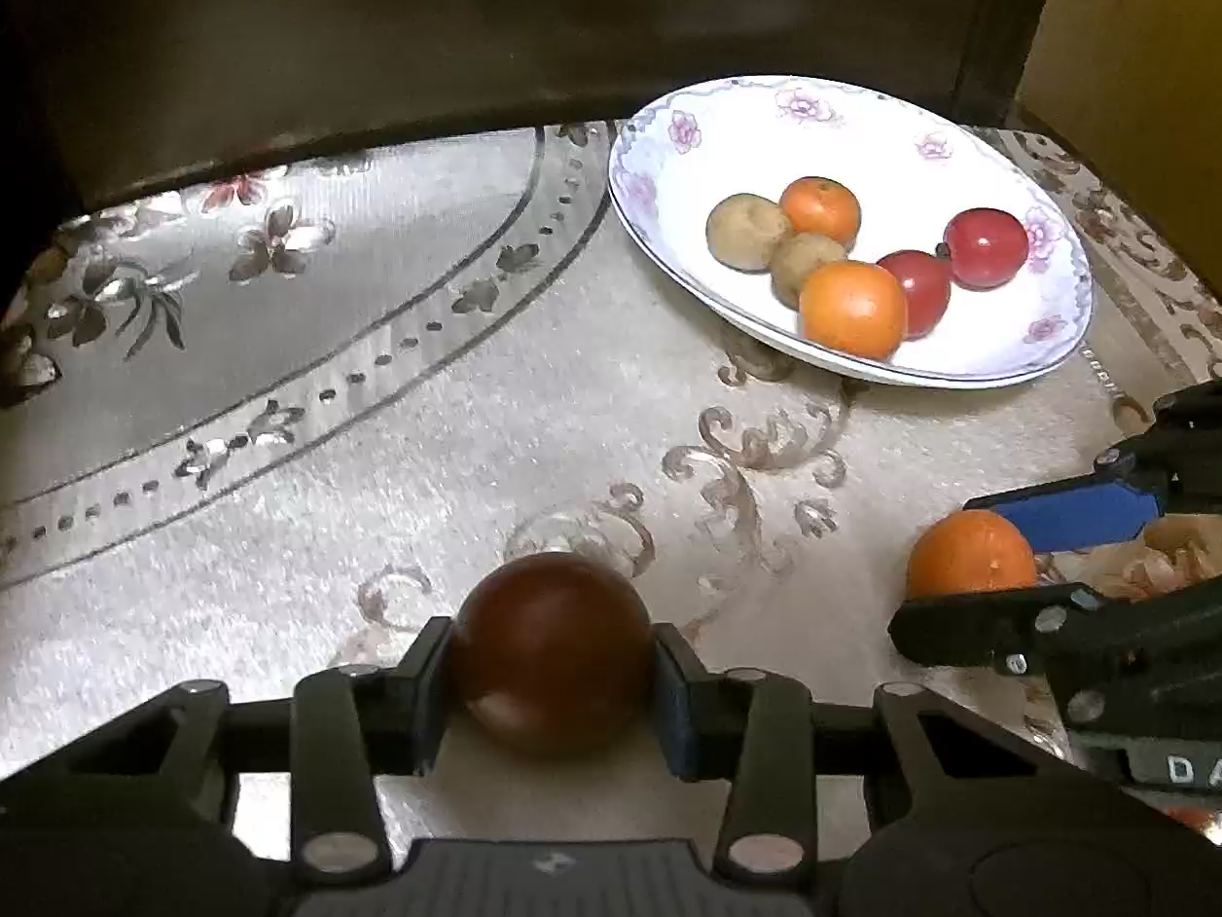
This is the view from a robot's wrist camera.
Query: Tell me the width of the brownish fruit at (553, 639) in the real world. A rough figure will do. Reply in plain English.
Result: The span of the brownish fruit at (553, 639) from edge to edge is 4 cm.
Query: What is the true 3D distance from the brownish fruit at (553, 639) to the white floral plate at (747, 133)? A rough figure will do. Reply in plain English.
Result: The 3D distance between the brownish fruit at (553, 639) and the white floral plate at (747, 133) comes to 24 cm.
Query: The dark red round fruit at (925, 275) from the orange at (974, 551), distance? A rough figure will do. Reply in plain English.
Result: The Euclidean distance from the dark red round fruit at (925, 275) to the orange at (974, 551) measures 10 cm.
